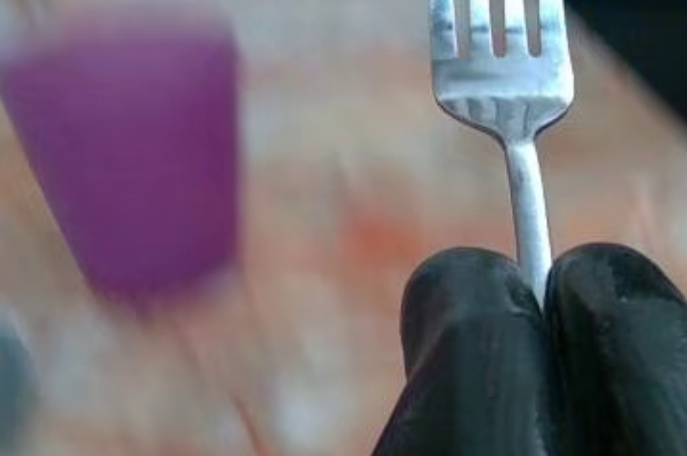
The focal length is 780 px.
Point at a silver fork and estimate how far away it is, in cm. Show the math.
Location: (509, 94)
Endpoints: (432, 83), (572, 76)
Apparent span = sqrt((572 - 432)**2 + (83 - 76)**2) = 140 px
Physical span ~ 2.3 cm
Depth = focal length * physical span / apparent span = 780 * 2.3 / 140 = 12.8 cm
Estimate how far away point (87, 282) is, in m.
0.267
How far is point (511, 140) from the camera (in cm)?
12.3
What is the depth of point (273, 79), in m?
0.449
